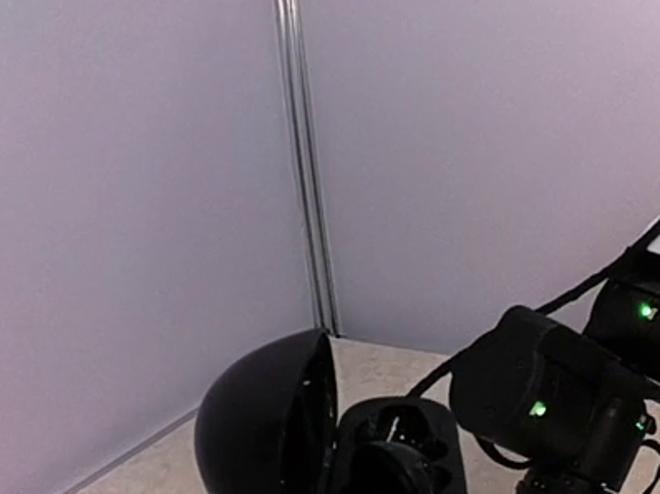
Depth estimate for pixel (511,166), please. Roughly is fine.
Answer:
That's 80 cm.
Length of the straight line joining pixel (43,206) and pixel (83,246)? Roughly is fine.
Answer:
7 cm
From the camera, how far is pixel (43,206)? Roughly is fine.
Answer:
That's 62 cm.
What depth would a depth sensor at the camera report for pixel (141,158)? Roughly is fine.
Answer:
The depth is 73 cm.
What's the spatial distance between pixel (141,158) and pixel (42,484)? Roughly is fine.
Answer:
Somewhere around 43 cm.
